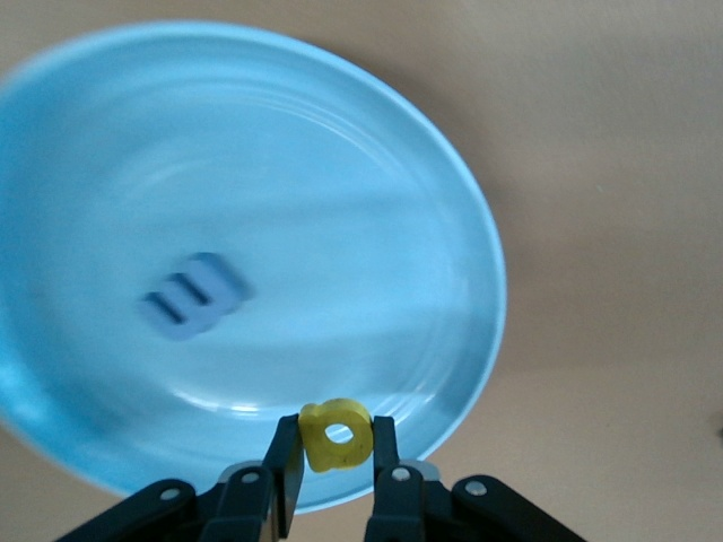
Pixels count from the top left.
What is the true 3D distance from the spot at pixel (434, 407) to the blue plate located at (429, 203)? Reply in plain English. -> Looks like 9 centimeters.
distance from the spot at pixel (76, 414) to the spot at pixel (464, 463)? Reply in plain English. -> I'd say 19 centimeters.
Give me the depth of the blue plate located at (429, 203). Reply in plain English. -> About 16 centimeters.
